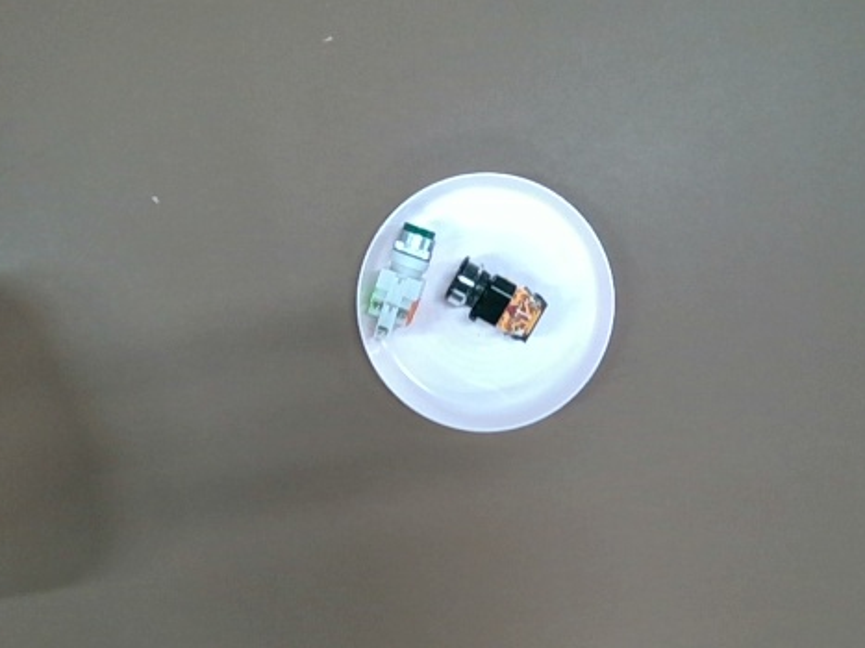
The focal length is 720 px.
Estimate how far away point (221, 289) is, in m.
0.535
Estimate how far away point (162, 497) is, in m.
0.575
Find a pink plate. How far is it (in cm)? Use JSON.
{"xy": [530, 384], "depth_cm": 54.6}
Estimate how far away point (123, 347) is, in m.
0.546
